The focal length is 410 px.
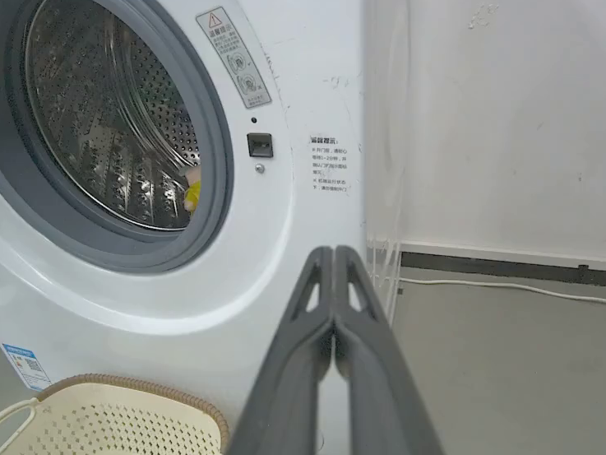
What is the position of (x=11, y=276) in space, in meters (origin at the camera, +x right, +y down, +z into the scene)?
(-0.394, 0.066, 0.556)

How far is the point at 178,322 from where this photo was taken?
509mm

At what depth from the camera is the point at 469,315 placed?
2.672 feet

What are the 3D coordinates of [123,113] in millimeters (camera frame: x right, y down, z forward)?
(-278, -177, 641)

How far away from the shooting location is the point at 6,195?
506mm

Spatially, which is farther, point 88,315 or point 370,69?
point 88,315

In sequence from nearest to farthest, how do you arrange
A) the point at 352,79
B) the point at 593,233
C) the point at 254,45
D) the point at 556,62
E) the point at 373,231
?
the point at 352,79
the point at 254,45
the point at 373,231
the point at 556,62
the point at 593,233

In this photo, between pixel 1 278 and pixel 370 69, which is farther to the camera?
pixel 1 278

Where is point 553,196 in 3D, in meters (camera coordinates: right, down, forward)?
(0.504, -0.063, 0.786)

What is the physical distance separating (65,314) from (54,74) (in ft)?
1.06

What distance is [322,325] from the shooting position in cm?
8.3

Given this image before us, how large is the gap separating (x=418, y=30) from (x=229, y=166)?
21.04 inches

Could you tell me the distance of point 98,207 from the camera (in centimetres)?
58.7

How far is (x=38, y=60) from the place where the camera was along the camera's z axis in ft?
1.71

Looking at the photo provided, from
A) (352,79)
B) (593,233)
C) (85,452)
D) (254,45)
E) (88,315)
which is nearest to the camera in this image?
(352,79)

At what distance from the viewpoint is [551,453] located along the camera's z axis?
1.828 feet

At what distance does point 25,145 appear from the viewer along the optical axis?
1.750 ft

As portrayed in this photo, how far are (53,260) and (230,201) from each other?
0.30 m

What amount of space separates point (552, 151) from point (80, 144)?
2.679 feet

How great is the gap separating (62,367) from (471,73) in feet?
2.82

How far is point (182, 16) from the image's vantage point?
0.33 metres

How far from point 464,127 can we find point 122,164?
0.62m

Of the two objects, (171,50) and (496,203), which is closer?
(171,50)
